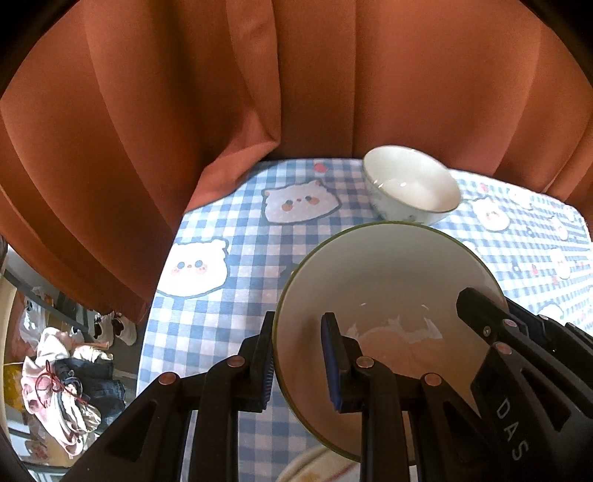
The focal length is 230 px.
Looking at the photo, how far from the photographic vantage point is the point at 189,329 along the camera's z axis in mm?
208

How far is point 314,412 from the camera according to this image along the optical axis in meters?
0.087

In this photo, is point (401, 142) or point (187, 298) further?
point (401, 142)

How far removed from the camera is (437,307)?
0.431 ft

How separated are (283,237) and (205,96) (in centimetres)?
28.0

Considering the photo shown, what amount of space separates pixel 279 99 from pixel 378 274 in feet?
0.768

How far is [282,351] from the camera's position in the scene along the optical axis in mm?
98

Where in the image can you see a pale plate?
(319, 467)

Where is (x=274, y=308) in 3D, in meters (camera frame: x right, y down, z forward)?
(-0.025, 0.049, 0.221)

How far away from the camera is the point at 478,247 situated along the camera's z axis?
25.2cm

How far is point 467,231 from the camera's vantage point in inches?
10.54

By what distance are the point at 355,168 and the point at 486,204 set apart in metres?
0.258

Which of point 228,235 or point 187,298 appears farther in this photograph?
point 228,235

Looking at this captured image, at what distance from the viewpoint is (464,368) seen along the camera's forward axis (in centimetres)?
9.8

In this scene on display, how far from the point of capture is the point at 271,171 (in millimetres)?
338

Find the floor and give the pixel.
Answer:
(126, 356)

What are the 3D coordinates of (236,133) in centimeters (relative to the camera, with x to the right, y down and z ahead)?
(-10.9, -21.8, 34.4)

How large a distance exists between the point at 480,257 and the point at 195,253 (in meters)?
0.376
